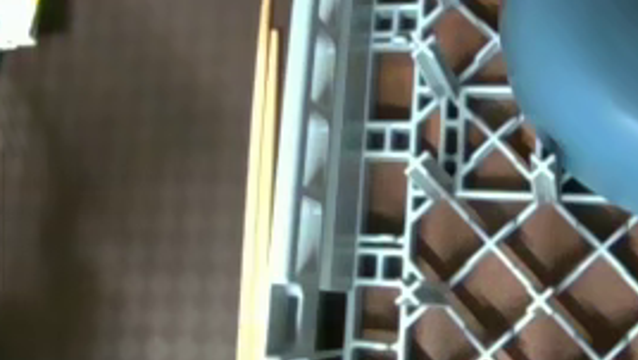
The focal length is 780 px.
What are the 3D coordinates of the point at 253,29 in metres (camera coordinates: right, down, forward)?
(-0.038, -0.090, 0.461)

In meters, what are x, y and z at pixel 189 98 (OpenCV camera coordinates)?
(-0.076, -0.049, 0.466)

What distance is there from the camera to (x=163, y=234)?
45.7 cm

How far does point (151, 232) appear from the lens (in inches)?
18.09

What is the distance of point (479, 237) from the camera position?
0.394m

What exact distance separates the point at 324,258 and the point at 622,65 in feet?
0.528

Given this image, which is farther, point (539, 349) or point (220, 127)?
point (220, 127)

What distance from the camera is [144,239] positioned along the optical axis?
46.0 cm

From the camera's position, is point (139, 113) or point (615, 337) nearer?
point (615, 337)

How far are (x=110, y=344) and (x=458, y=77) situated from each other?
0.247m

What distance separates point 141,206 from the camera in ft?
1.522

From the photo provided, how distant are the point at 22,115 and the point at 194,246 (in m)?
0.150

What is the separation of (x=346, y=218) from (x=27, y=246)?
0.687 feet

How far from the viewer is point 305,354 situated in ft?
1.138

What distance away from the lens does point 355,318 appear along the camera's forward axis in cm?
40.3

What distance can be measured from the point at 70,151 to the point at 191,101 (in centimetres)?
8.4

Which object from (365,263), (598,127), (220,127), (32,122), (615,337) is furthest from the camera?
(32,122)

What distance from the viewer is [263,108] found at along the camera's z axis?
448 mm

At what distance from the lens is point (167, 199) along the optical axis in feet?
1.509

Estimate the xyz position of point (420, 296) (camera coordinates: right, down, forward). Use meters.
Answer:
(0.051, 0.058, 0.388)

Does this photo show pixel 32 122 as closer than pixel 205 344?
No

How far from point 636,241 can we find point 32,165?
35.6 centimetres

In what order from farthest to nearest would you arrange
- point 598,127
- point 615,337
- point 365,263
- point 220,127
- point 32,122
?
point 32,122 > point 220,127 > point 365,263 > point 615,337 > point 598,127
